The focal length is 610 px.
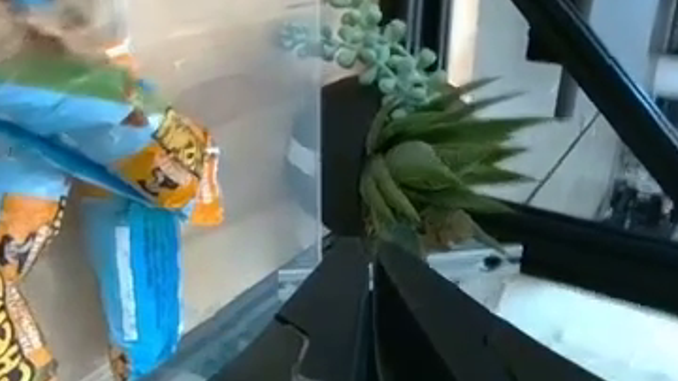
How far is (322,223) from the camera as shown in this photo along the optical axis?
32.0 centimetres

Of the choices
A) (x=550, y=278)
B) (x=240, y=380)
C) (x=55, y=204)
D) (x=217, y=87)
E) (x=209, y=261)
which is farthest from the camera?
(x=550, y=278)

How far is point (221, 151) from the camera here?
0.940ft

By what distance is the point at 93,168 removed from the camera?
17.7cm

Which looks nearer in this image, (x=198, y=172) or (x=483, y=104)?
(x=198, y=172)

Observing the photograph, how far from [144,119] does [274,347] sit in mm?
123

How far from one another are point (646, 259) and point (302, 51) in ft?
0.725

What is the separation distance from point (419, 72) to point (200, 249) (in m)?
0.137

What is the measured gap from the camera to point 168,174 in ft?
0.614

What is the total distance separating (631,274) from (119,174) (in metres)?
0.291

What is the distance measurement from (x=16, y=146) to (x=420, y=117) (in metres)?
0.173

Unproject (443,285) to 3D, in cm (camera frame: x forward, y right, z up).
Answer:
(8.6, 1.4, -1.3)

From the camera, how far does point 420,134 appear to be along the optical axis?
0.281m

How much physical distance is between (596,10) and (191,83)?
0.510 metres

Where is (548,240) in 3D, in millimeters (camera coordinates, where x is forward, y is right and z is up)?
(373, 125, -30)

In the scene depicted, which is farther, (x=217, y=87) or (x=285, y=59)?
(x=285, y=59)

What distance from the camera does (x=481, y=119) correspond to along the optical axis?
281 millimetres

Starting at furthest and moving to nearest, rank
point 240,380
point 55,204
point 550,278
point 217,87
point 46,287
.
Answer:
point 550,278 > point 217,87 > point 46,287 > point 55,204 > point 240,380

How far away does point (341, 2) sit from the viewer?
335 millimetres

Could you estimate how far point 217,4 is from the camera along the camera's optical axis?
261 mm

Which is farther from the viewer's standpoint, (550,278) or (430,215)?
(550,278)

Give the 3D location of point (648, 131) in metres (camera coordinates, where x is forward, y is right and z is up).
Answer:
(0.324, 0.162, 0.031)

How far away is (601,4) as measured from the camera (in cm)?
63.4
